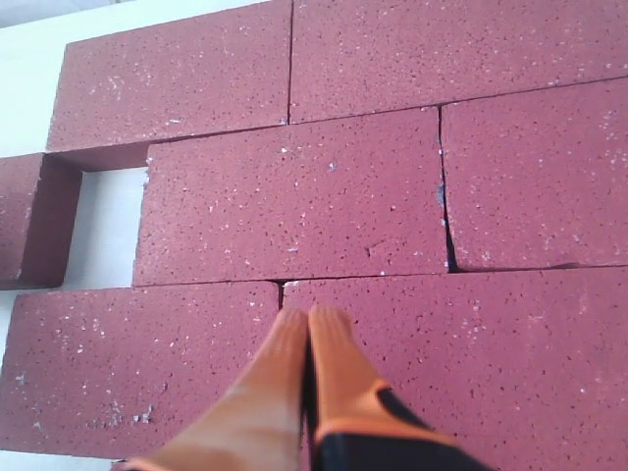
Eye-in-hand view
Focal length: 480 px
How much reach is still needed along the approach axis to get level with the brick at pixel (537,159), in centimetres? 19.7 centimetres.
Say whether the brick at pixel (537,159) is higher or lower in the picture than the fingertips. Higher.
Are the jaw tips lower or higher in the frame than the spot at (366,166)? Lower.
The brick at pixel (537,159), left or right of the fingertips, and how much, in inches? 5.7 inches right.
